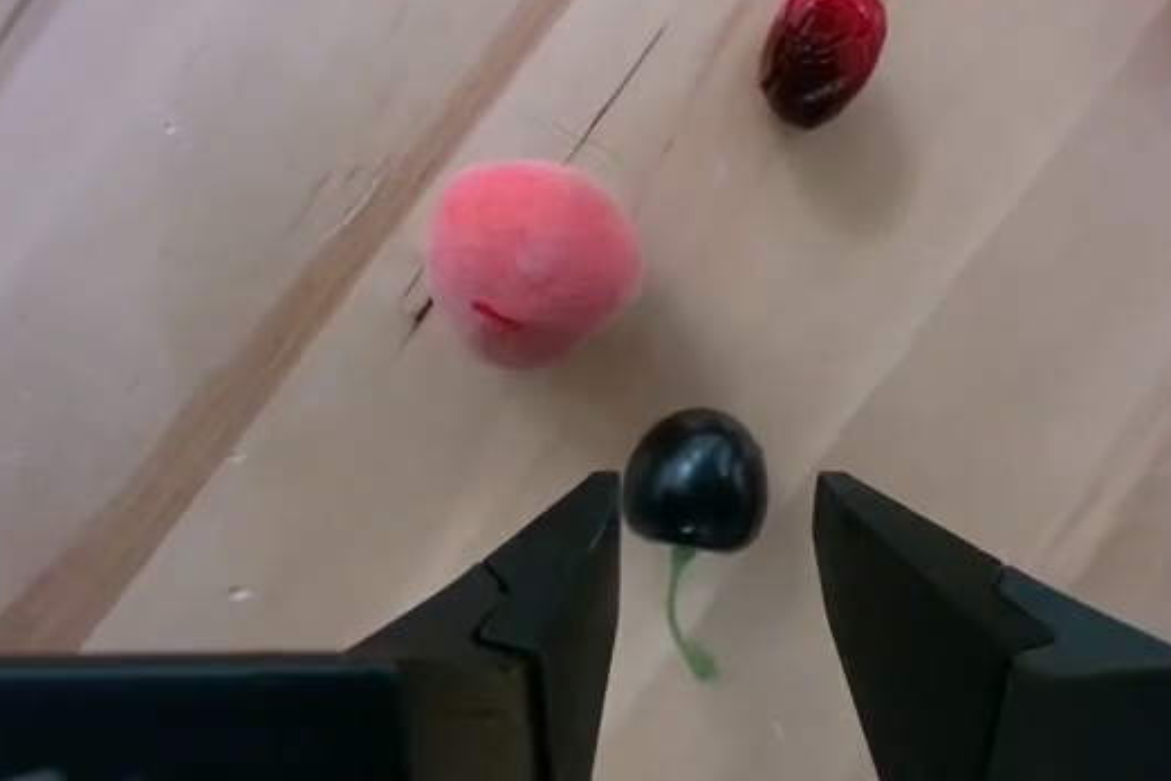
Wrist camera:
(1) Determine whether the fuzzy pink fruit is narrower than 2 inches. Write 1 for yes and 0 for no.
Solution: 1
(2) From this vantage point, how far off is the dark red berry?
Solution: 4.6 inches
(3) Could you estimate how far the dark cherry is from the camera?
Solution: 4.7 inches
(4) If I'm looking through this camera, how far away is the fuzzy pink fruit?
Solution: 4.0 inches
